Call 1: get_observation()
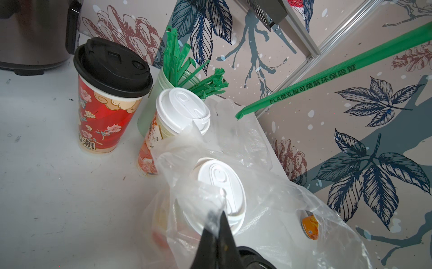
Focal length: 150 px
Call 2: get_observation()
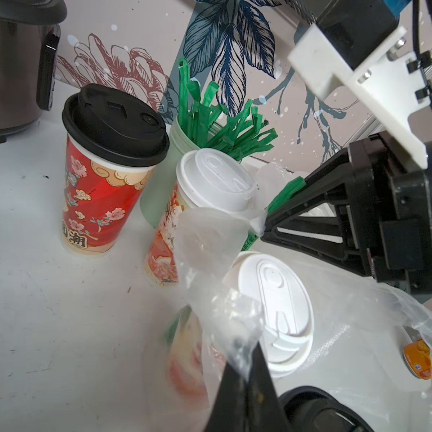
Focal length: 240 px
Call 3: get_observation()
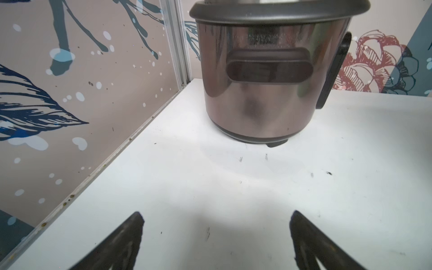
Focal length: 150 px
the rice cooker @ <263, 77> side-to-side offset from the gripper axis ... 0.04 metres right
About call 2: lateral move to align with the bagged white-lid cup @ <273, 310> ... 0.02 metres right
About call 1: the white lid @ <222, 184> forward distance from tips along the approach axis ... 0.07 metres
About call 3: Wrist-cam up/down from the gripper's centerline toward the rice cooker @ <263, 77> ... Up
